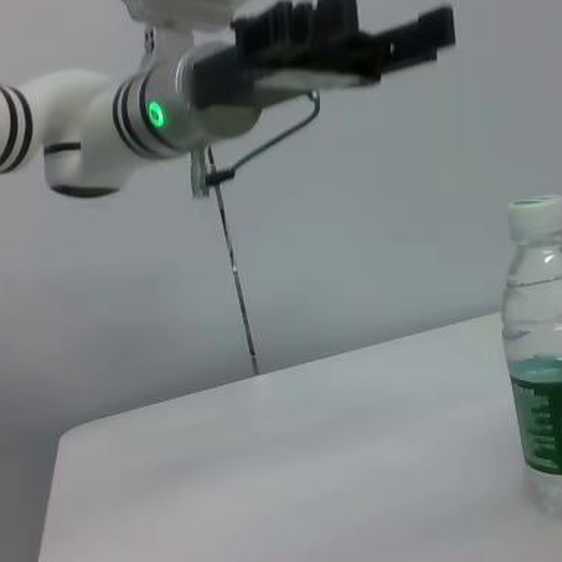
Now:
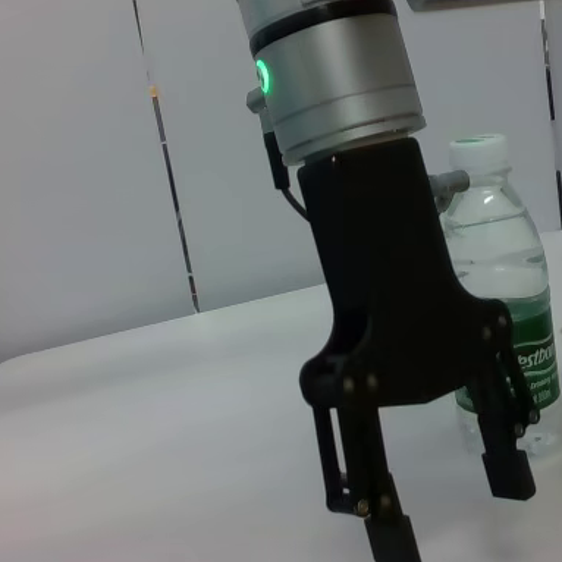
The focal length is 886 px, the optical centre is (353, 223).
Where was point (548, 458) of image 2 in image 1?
out of view
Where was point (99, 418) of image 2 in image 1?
[170, 483]
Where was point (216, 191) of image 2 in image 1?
[274, 255]
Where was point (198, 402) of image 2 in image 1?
[266, 465]
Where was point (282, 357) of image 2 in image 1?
[345, 418]
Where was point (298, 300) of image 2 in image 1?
[357, 360]
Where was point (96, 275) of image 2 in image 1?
[160, 340]
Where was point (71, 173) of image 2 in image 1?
[136, 243]
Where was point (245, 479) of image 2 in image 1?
[317, 541]
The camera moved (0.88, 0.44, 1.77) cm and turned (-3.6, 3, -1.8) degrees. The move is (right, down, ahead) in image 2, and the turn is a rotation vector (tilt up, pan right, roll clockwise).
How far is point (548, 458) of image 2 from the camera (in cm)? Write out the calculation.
In image 1: out of view, so can't triangulate
Estimated depth ~ 50.2 cm
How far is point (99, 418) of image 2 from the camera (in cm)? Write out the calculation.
In image 1: (170, 483)
Lens distortion: small
Without the rotation = (170, 483) rotated by (3.6, -3, 1.8) degrees = (117, 420)
Disparity in x = 117 - 99 = 18 px
Pixels from centre = 117 - 353 = -236 px
Depth = (focal length * move right - pixels from centre * move ahead) / disparity = (886 * 0.88 - (-236) * 1.77) / 18 = (779.68 - (-417.72)) / 18 = 1197.4 / 18 = 66.5 cm
